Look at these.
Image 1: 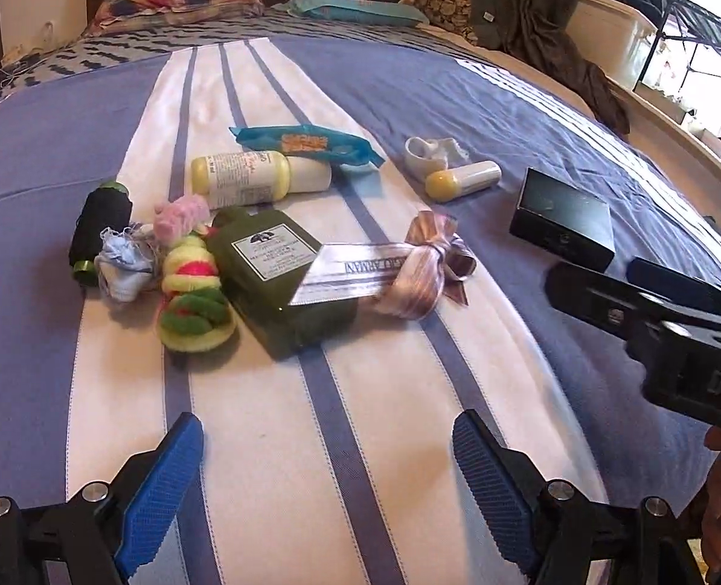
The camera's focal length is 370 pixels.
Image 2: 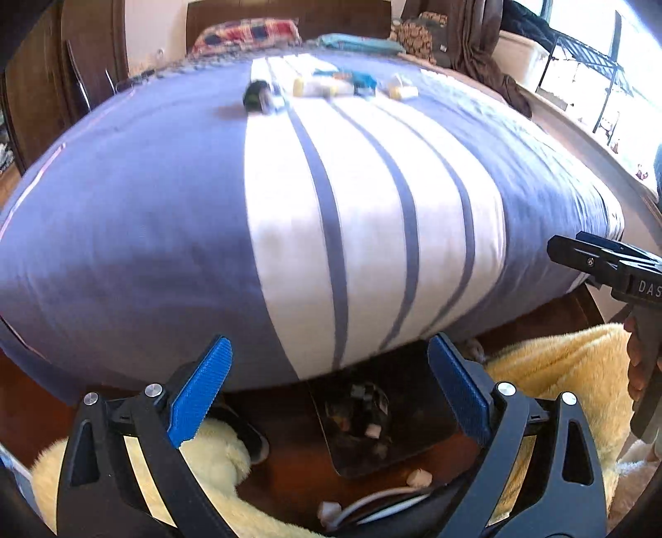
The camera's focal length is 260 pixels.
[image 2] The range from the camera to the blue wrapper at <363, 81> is 29 cm.
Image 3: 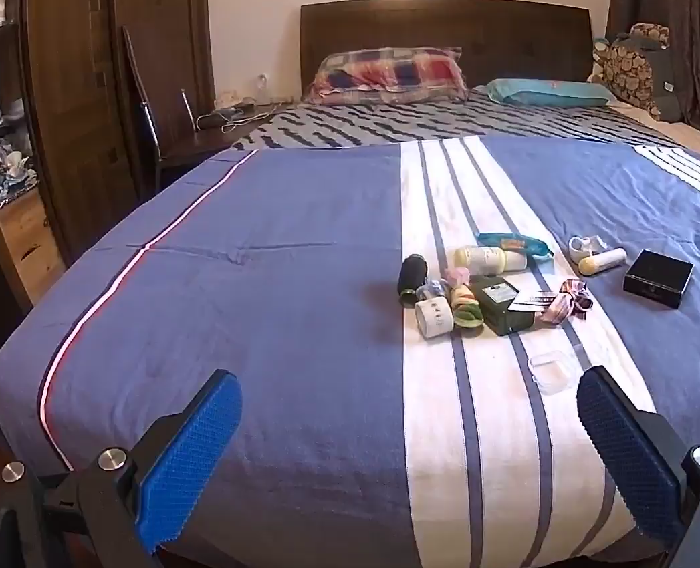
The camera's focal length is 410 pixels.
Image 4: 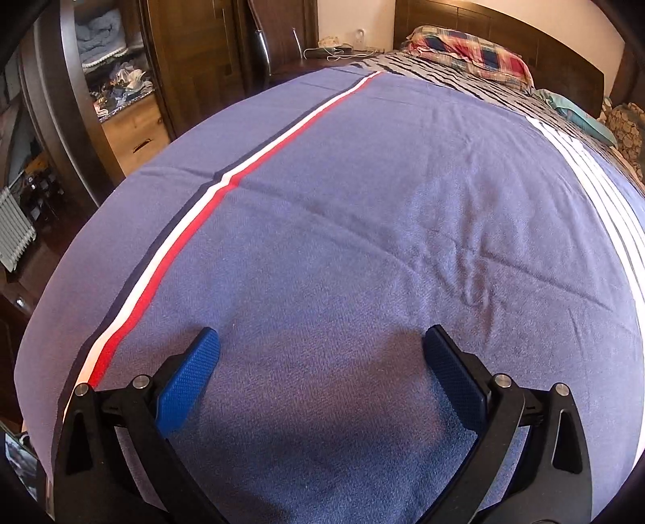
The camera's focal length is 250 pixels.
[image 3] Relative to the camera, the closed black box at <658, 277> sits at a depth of 35 cm.
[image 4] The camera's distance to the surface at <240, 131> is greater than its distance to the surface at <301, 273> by 10 cm.
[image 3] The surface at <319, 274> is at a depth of 49 cm.
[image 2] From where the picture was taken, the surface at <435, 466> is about 42 cm away.
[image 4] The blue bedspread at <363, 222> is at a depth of 15 cm.
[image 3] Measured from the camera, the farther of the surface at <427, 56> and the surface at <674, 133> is the surface at <427, 56>.
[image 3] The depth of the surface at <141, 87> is 138 cm.
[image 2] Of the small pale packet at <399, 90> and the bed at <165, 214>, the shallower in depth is the bed.
